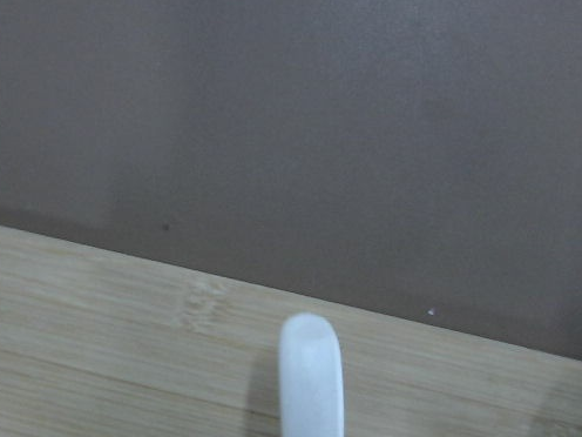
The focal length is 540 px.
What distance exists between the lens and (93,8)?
20.9cm

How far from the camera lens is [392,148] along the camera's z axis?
0.693 feet

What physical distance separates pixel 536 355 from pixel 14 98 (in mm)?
218

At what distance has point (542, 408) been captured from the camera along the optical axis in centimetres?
19.4

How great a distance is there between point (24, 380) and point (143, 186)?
8.2 centimetres

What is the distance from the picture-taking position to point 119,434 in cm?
19.1

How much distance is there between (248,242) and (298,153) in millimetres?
40

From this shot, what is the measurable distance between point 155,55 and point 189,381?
124 mm

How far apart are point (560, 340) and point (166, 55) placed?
0.187 metres

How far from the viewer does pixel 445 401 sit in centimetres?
19.4

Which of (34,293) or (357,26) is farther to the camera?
(357,26)

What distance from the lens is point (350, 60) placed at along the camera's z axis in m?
0.211

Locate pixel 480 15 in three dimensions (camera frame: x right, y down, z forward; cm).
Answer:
(7.3, -7.9, 21.3)

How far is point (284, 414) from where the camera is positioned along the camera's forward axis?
0.479 ft

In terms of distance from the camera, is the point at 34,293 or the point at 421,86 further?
the point at 421,86

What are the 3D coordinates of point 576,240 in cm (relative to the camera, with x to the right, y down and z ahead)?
(10.9, 0.8, 21.2)

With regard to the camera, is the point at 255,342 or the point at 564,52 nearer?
the point at 255,342

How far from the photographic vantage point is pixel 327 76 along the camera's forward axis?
0.693 ft

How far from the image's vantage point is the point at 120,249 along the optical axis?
208 millimetres

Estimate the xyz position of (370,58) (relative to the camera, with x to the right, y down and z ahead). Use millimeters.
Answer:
(31, -62, 212)

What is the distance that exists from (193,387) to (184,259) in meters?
0.048
